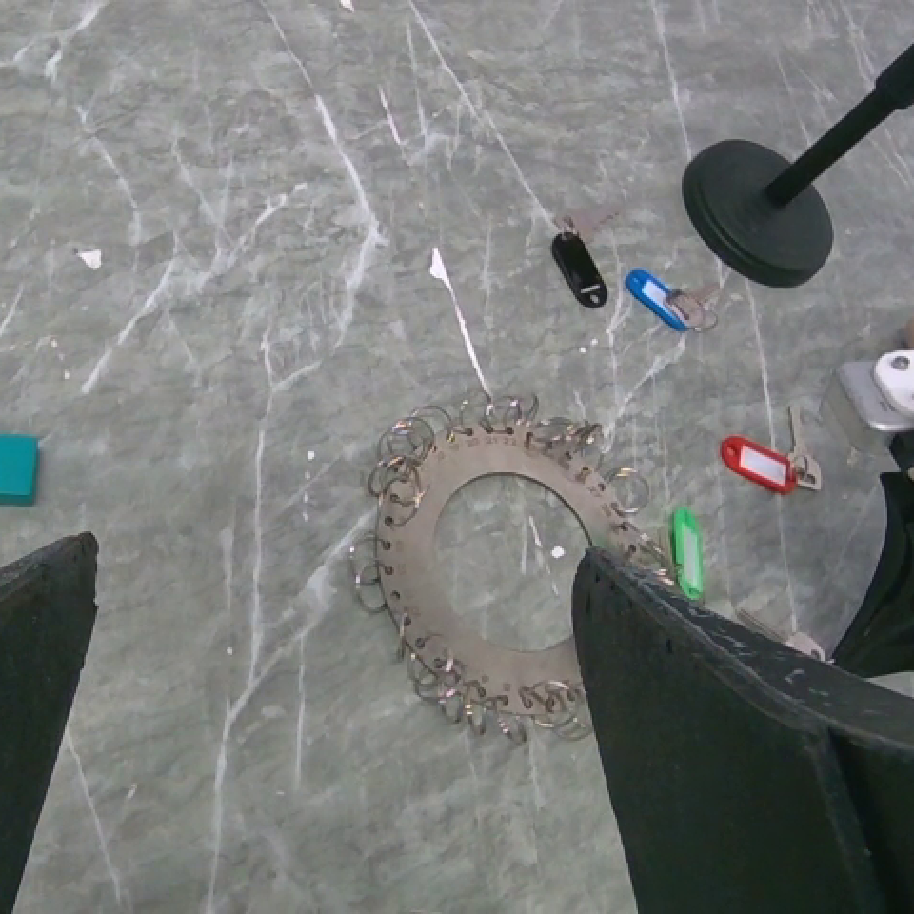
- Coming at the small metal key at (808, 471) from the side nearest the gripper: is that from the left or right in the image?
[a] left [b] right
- [a]
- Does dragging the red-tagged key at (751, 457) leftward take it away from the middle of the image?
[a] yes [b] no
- [b]
